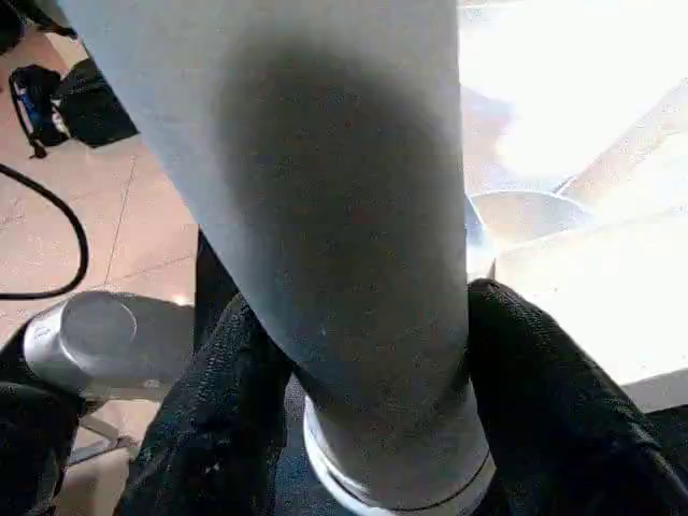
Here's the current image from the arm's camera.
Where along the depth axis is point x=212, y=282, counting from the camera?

229 millimeters.

